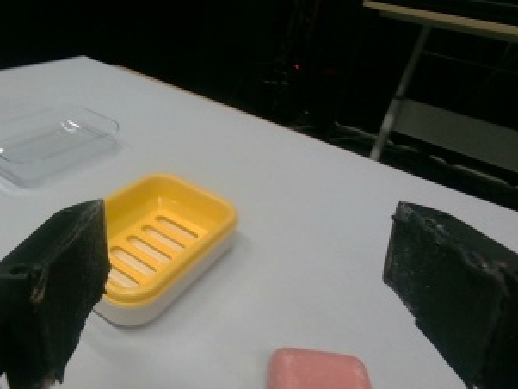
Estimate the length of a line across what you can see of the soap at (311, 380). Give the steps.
Physical size ≈ 5.4 cm
Opposite edges: (269, 380), (369, 380)
Size in the image = 369 − 269 = 100 px
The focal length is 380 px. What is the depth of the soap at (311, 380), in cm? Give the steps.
Distance from the camera = focal length × physical size / size in the image = 380 × 5.4 / 100 = 20.5 cm
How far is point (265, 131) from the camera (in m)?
0.522
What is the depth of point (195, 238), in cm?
30.9
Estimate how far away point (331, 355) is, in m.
0.213
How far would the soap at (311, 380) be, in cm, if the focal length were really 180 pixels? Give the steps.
Distance from the camera = focal length × physical size / size in the image = 180 × 5.4 / 100 = 9.7 cm
